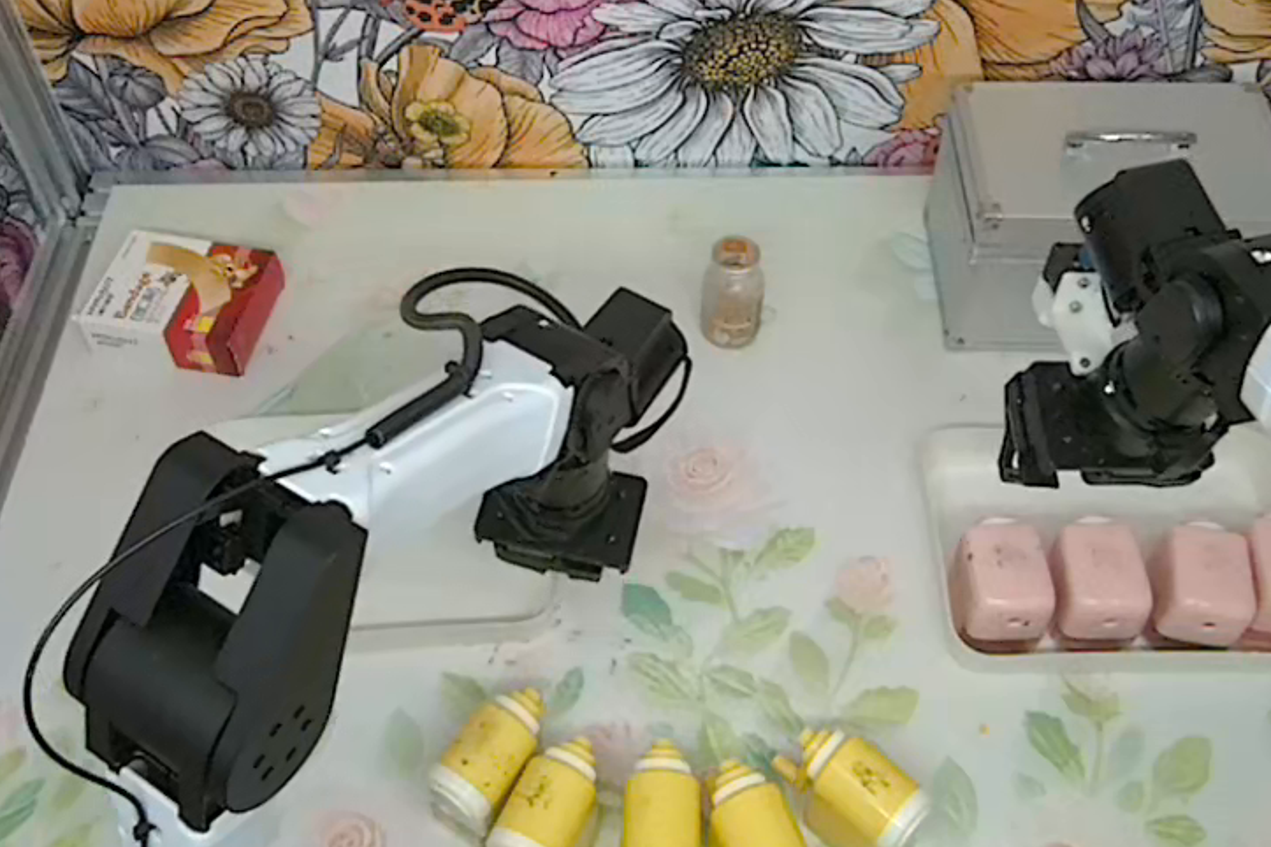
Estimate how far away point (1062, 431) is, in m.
0.75
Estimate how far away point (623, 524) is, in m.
0.85
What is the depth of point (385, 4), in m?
1.13
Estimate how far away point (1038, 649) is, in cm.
93.2
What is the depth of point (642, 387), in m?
0.80
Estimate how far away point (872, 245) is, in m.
1.19
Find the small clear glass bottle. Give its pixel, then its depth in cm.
(733, 273), 105.5 cm
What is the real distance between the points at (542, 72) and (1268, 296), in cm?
73.4
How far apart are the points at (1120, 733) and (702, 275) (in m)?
0.46
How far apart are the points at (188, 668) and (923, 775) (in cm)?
54.4
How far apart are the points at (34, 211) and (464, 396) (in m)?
0.78
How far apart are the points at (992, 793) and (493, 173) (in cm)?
70.5
